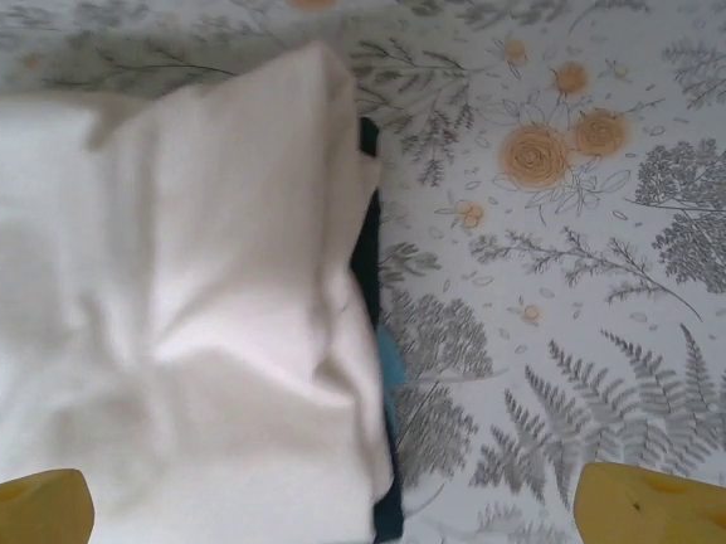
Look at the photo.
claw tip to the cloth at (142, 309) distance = 12.9 centimeters
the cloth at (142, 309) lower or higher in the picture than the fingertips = higher
